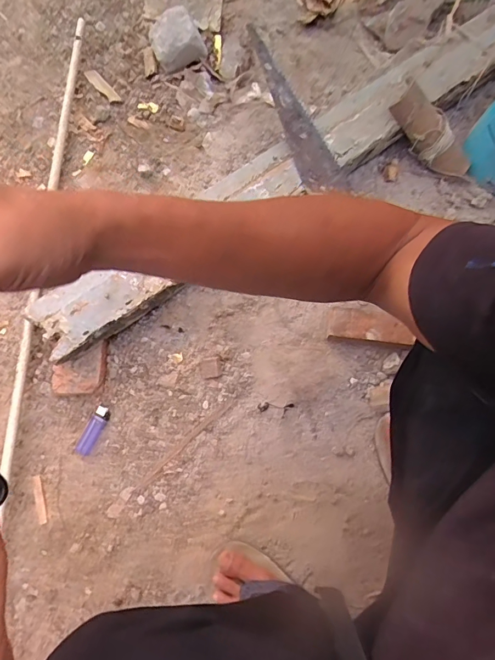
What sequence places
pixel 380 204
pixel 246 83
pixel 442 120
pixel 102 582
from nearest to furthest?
pixel 380 204 < pixel 102 582 < pixel 442 120 < pixel 246 83

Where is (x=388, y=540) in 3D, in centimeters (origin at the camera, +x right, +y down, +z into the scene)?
(21.5, 32.1, 65.3)

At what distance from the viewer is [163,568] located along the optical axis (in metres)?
0.648

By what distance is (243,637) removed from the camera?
0.332m

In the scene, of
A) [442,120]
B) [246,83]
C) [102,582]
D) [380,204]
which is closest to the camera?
[380,204]

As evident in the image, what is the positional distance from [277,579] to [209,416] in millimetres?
256

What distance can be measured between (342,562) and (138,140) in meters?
0.848

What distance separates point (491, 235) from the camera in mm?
295

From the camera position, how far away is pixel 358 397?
2.304ft

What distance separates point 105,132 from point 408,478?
0.832 meters

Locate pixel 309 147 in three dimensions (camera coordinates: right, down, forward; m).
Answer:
(0.104, -0.307, 0.720)

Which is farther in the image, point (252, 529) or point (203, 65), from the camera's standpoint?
point (203, 65)

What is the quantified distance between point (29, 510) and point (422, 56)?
3.427 ft

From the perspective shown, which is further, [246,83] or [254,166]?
[246,83]

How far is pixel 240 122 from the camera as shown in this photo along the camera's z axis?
0.881m

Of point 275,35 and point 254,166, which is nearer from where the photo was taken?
point 254,166

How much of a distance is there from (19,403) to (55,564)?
0.844 ft

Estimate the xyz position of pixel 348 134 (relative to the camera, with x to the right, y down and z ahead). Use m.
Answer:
(0.176, -0.341, 0.747)

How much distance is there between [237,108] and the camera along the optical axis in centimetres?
88.8

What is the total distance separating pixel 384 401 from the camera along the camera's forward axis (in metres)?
0.675

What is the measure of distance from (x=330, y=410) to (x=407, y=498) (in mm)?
296

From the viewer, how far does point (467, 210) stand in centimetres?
78.6

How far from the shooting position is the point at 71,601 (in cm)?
64.7
